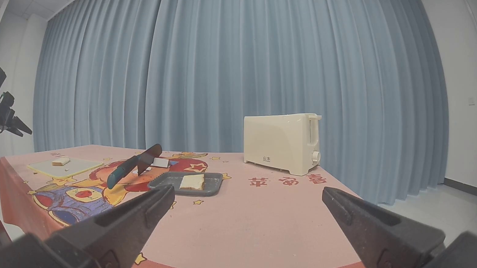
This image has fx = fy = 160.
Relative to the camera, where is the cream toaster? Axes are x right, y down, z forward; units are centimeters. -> (8.9, 8.7, 42.2)
